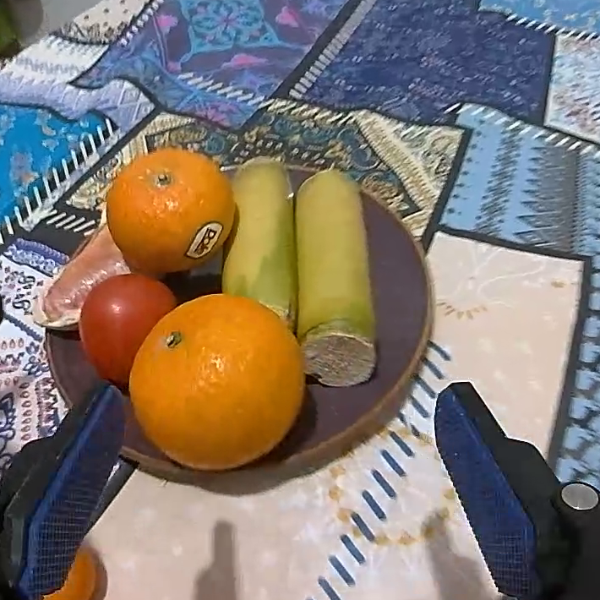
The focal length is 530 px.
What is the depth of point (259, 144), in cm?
37.5
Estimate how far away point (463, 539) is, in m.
0.176
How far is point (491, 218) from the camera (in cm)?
29.4
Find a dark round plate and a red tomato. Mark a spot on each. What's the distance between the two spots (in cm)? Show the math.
Dark round plate: at (335, 420), depth ≈ 20.3 cm
Red tomato: at (124, 306), depth ≈ 21.6 cm
Difference across the image ≈ 9.9 cm
Depth difference = 21.6 - 20.3 = 1.3 cm
Total distance = sqrt(difference across the image^2 + depth difference^2) = sqrt(9.9^2 + 1.3^2) = 10.0 cm
